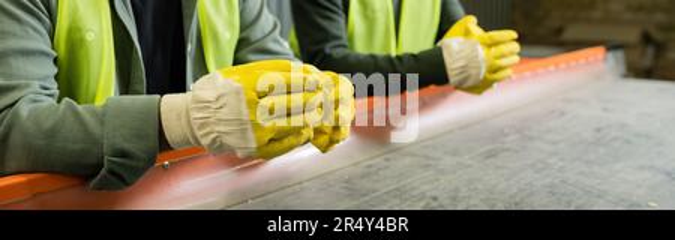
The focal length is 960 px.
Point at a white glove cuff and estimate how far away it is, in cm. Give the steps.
Pixel: (210, 117)
Endpoints: (162, 107), (251, 126)
Size in the image = √((251 − 162)² + (126 − 107)²) = 91 px
Physical size ≈ 11.6 cm
Depth = focal length × physical size ÷ size in the image = 960 × 11.6 ÷ 91 = 122.4 cm
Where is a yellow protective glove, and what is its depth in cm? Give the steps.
Pixel: (246, 110)
Endpoints: (162, 123), (324, 98)
Size in the image = √((324 − 162)² + (123 − 98)²) = 164 px
Physical size ≈ 20.9 cm
Depth = focal length × physical size ÷ size in the image = 960 × 20.9 ÷ 164 = 122.3 cm
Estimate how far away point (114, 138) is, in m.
1.218
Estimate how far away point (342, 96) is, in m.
1.317
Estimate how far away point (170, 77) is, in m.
1.583
